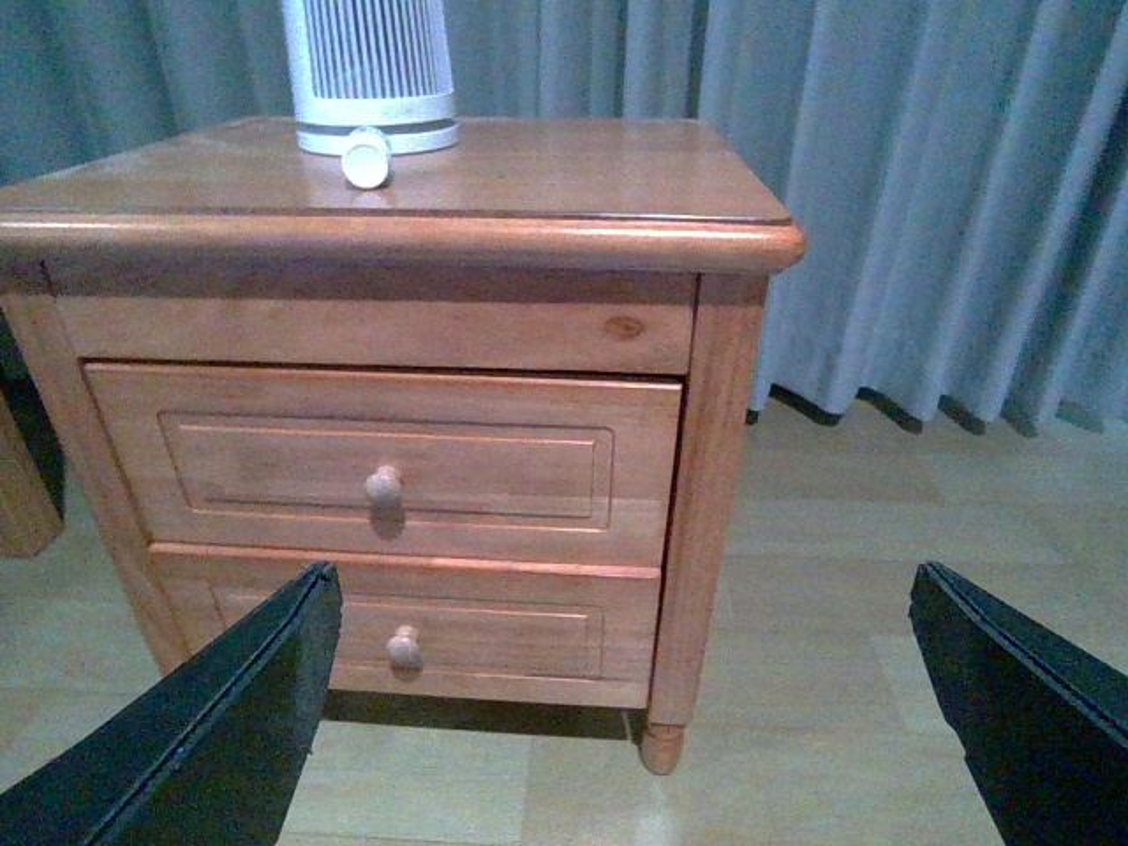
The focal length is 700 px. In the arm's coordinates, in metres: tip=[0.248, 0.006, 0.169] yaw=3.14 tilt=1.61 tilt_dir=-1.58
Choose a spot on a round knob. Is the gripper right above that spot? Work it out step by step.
Round knob: pixel (381, 485)
Going straight down, the gripper lands: below the picture
Gap right in the picture ≈ -0.138 m
Gap up in the picture ≈ 0.324 m
Picture right, in the arm's axes = (cos(yaw), sin(yaw)) = (cos(3.14), sin(3.14)) = (-1.000, 0.002)
Picture up, in the arm's axes = (-sin(yaw), cos(yaw)) = (-0.002, -1.000)
Move = gap right × picture right + gap up × picture up = -0.138 × (-1.000, 0.002) + 0.324 × (-0.002, -1.000) = (0.137, -0.324) m
New position = tip + move = (0.248, 0.006) + (0.137, -0.324) = (0.385, -0.318) m
Length of the move = √(0.137² + (-0.324)²) = 0.352 m
Lined up (within 0.02 m)? 0.352 ≥ 0.02, so no
